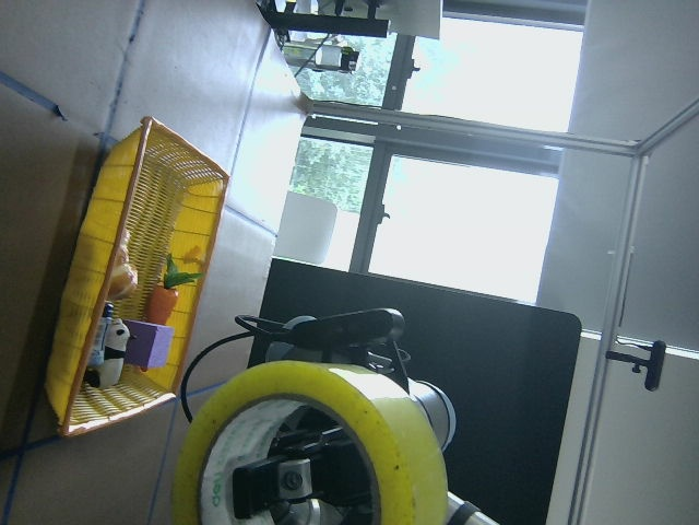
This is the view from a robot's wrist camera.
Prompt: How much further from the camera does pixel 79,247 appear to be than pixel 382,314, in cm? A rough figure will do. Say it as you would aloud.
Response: Twenty-two centimetres.

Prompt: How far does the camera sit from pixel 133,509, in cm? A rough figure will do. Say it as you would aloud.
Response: Ninety centimetres.

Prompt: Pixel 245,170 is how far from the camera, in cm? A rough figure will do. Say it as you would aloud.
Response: One hundred thirteen centimetres.

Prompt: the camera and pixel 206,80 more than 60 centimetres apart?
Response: Yes.

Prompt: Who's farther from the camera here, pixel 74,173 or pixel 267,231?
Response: Pixel 267,231.

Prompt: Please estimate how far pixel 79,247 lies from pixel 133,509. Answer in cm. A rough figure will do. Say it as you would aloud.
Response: Fifty-four centimetres.

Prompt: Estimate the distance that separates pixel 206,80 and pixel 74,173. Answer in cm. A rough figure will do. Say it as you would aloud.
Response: Thirty-six centimetres.

